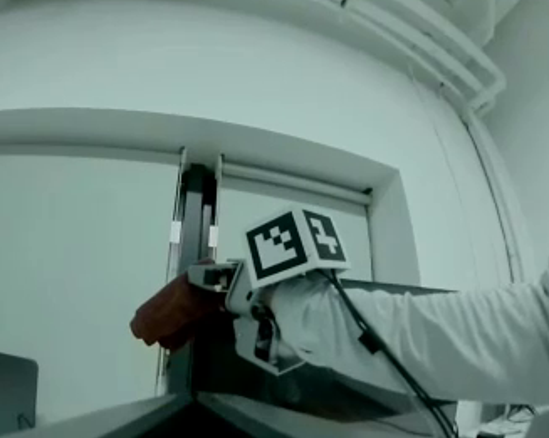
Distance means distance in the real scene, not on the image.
the spot at pixel x=44, y=89 ↔ the spot at pixel x=84, y=276 distance: 0.706 m
the spot at pixel x=54, y=163 ↔ the spot at pixel x=66, y=118 distance: 0.171 m
the spot at pixel x=321, y=91 ↔ the spot at pixel x=198, y=299 distance: 1.124 m
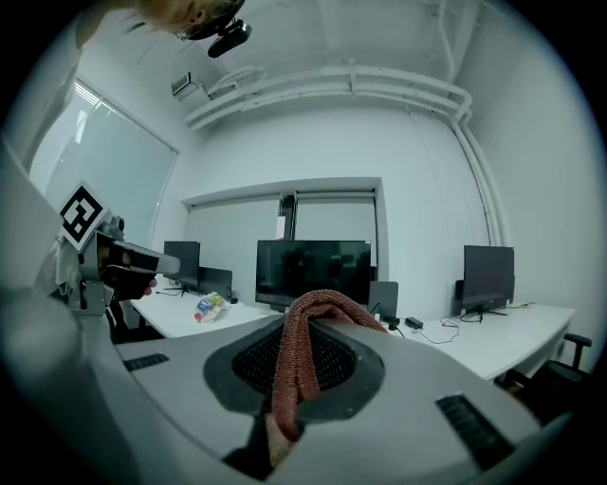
the spot at pixel x=378, y=199 ↔ the spot at pixel x=282, y=251 distance: 0.898 m
the spot at pixel x=370, y=145 ↔ the spot at pixel x=291, y=302 distance: 1.403 m
the spot at pixel x=259, y=188 ↔ the spot at pixel x=266, y=162 distance: 0.267 m
